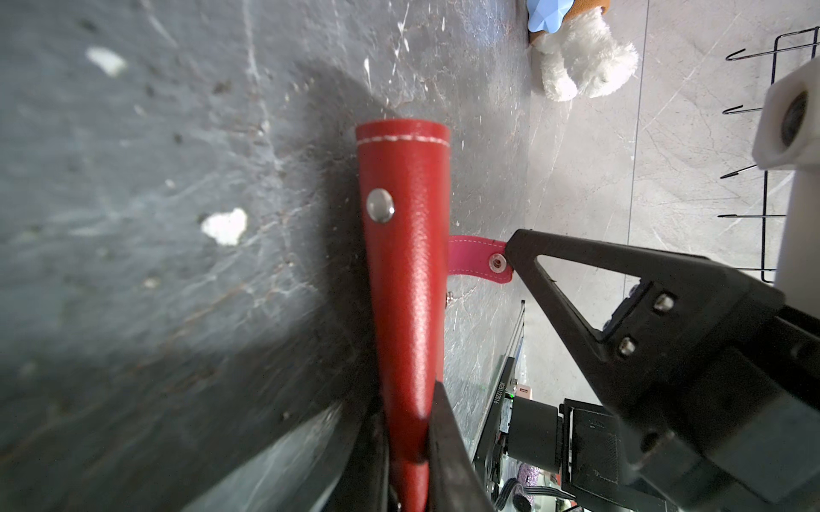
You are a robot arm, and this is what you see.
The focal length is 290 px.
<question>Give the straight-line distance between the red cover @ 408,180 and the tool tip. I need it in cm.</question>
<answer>7.0 cm.</answer>
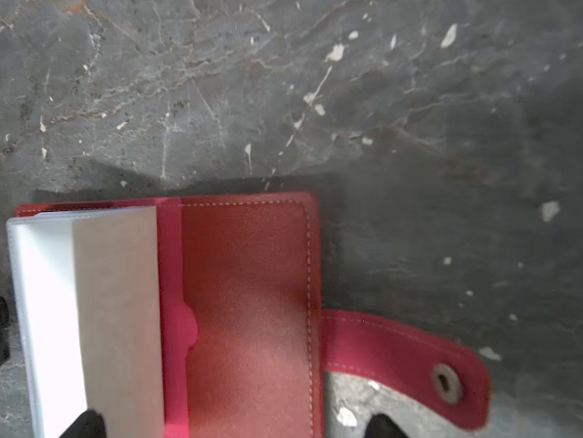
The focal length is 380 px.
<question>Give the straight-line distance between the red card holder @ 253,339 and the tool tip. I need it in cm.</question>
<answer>5.6 cm.</answer>
